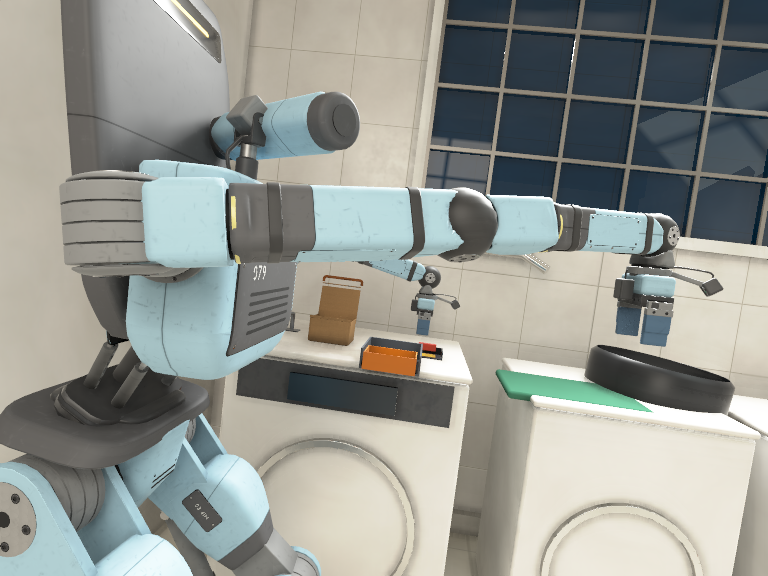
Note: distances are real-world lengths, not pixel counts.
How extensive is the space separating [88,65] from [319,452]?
1108 millimetres

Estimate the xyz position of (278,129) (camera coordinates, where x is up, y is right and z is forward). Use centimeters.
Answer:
(25.9, -17.2, 75.9)

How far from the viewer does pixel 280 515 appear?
4.573 ft

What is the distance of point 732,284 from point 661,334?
1.611 m

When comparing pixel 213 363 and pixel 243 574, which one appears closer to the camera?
pixel 213 363

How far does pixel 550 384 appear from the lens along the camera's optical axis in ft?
4.982

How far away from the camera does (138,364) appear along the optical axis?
75.5 cm

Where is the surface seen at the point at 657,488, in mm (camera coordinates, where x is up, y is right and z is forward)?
(-561, 766, 1302)

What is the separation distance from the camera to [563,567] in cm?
133.9

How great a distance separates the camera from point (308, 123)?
708mm

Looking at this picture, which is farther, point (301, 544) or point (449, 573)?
point (449, 573)

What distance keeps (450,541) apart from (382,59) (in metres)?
2.169

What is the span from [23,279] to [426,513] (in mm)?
1217

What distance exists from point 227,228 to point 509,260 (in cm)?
172.7

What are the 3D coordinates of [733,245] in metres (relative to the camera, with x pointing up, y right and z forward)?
(0.178, 1.465, 1.948)

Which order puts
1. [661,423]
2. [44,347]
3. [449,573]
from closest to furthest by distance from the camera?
[44,347], [661,423], [449,573]

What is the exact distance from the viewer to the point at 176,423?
32.95 inches

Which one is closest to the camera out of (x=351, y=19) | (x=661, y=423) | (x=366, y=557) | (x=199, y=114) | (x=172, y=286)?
(x=172, y=286)

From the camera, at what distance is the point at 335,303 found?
1.666 m

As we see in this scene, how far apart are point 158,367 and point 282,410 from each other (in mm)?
741

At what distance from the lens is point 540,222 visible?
0.646 m

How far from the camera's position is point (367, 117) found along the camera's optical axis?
6.916ft

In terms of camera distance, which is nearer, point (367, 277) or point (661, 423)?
point (661, 423)
